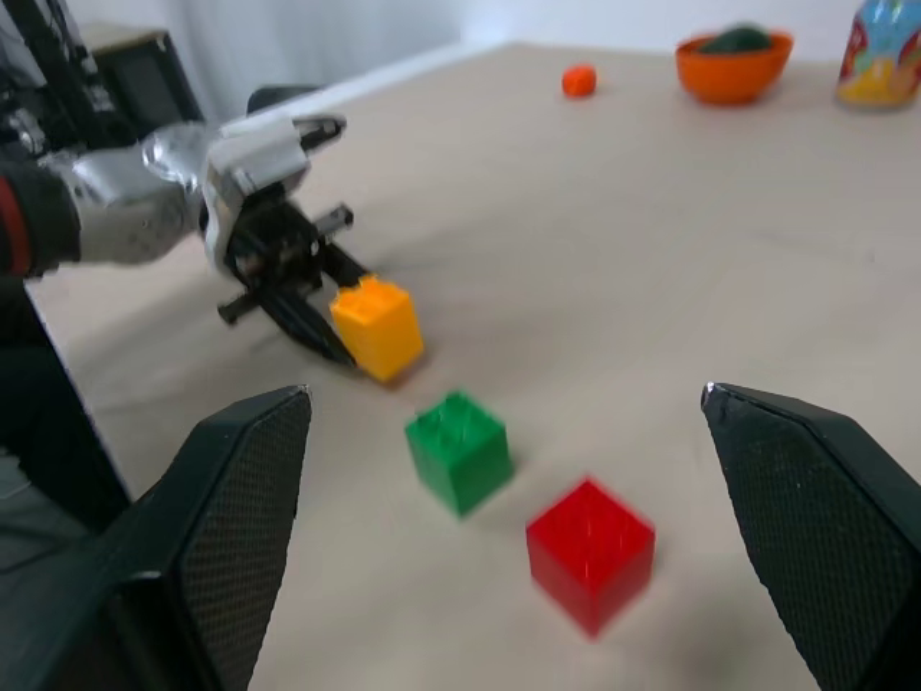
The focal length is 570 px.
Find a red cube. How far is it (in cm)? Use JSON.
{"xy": [590, 552], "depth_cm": 17.4}
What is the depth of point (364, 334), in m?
0.278
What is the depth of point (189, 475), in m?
0.066
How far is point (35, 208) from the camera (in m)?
0.287
